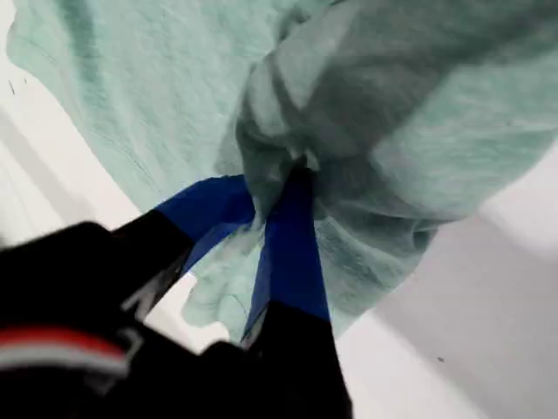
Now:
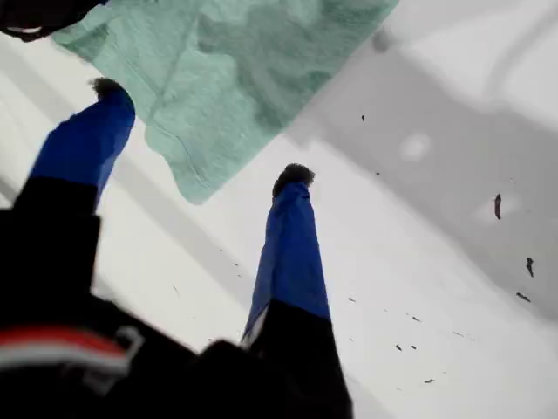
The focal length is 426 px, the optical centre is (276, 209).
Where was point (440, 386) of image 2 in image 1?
out of view
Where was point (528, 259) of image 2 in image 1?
out of view
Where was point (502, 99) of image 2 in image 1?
out of view
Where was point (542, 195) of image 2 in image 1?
out of view
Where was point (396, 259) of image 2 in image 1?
out of view
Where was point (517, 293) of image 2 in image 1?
out of view
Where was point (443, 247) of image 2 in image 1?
out of view
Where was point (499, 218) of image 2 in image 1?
out of view
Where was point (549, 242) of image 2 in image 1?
out of view
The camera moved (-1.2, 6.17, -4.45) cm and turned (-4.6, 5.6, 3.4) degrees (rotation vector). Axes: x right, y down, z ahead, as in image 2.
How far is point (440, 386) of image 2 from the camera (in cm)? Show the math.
Match in image 1: out of view, so can't triangulate
Estimated depth: about 24.8 cm
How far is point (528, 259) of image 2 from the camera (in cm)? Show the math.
Match in image 1: out of view, so can't triangulate
Estimated depth: about 18.7 cm
